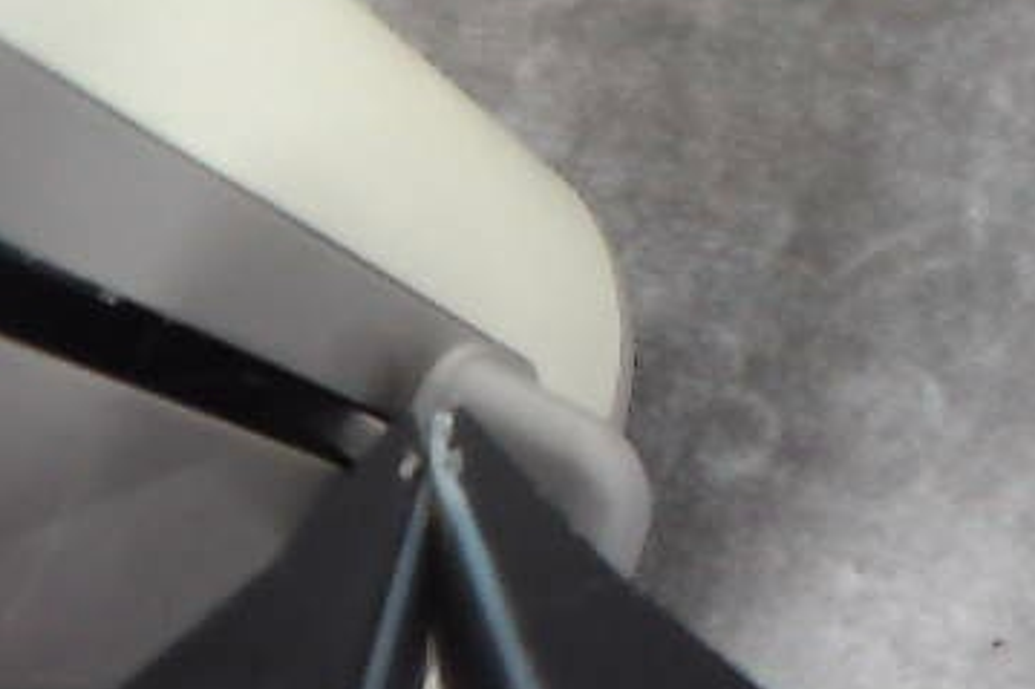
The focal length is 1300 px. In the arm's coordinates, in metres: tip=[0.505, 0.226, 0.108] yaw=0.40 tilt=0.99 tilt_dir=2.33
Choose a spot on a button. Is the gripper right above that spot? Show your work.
Button: pixel (560, 451)
Spot straight below the gripper: (721, 675)
Offset right in the picture ≈ 0.003 m
Offset up in the picture ≈ 0.013 m
Picture right, in the arm's axes = (cos(yaw), sin(yaw)) = (cos(0.40), sin(0.40)) = (0.921, 0.389)
Picture up, in the arm's axes = (-sin(yaw), cos(yaw)) = (-0.389, 0.921)
Move = offset right · picture right + offset up · picture up = 0.003 · (0.921, 0.389) + 0.013 · (-0.389, 0.921) = (-0.002, 0.013) m
Target = tip + move = (0.505, 0.226) + (-0.002, 0.013) = (0.503, 0.239) m
Length of the move = √((-0.002)² + 0.013²) = 0.013 m
Lined up (within 0.02 m)? 0.013 < 0.02, so yes
